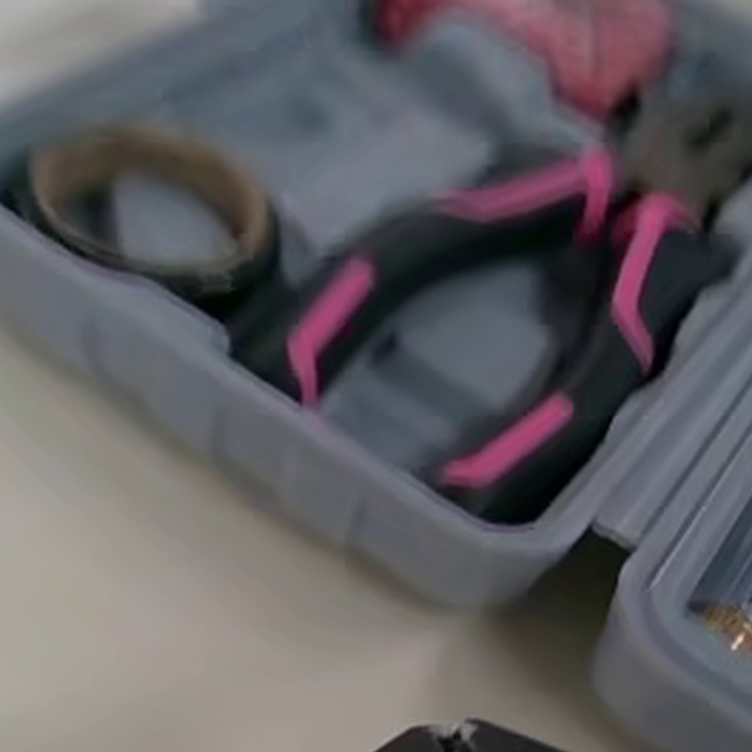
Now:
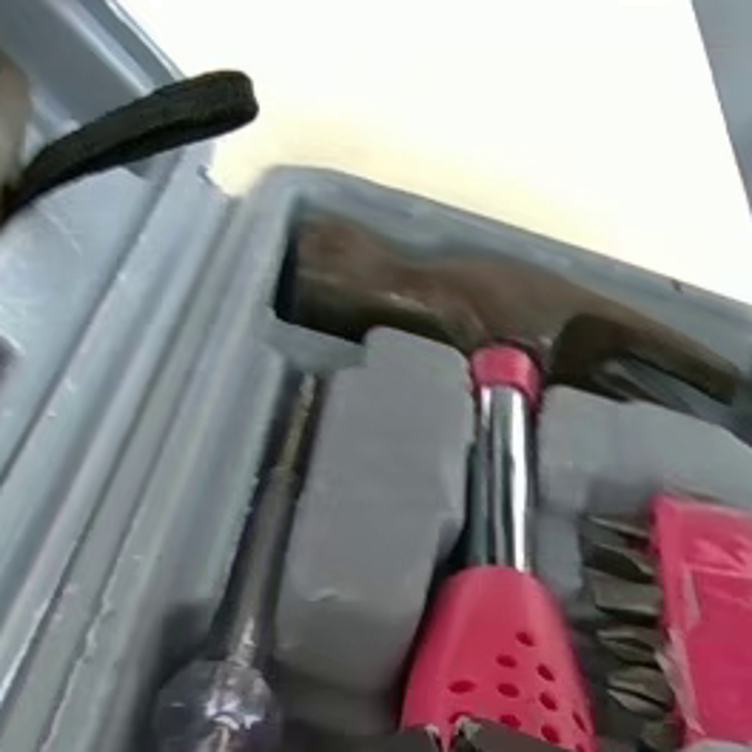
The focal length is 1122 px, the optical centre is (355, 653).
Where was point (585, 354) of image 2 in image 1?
out of view
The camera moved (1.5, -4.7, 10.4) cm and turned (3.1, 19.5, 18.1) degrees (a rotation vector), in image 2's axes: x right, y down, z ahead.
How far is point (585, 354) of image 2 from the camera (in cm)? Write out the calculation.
Same point in image 1: out of view, so can't triangulate
Depth by eye: about 17.7 cm
